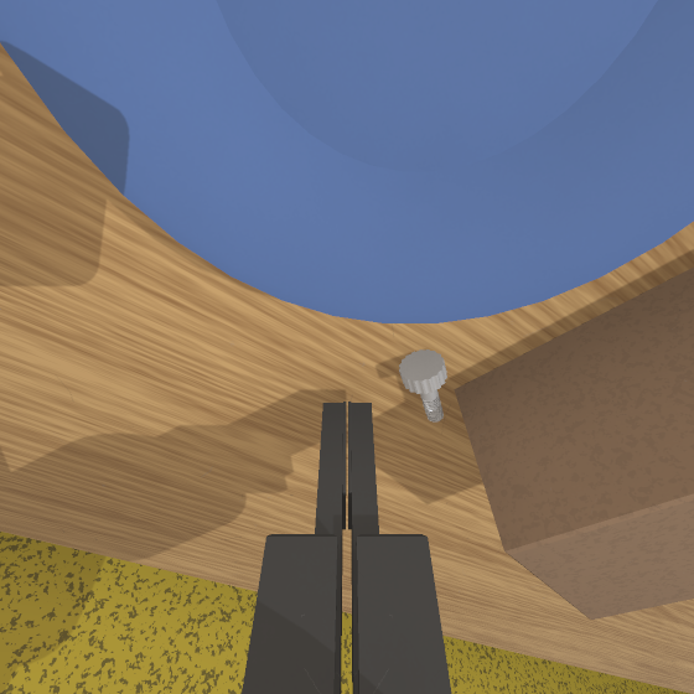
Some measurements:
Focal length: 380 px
(1) Which is nearer to the fingertips of the gripper, pixel x=46, y=112 or the bolt?
Solution: The bolt
(2) How distant is pixel x=76, y=303 from the gripper fingertips?
Solution: About 92 mm
(3) Tell me the sideways offset of pixel x=30, y=527 relative to the end effector.
Solution: 166 mm left
(4) What is the projected distance from the fingertips to pixel x=30, y=527 along the approach direction?
Solution: About 6 mm
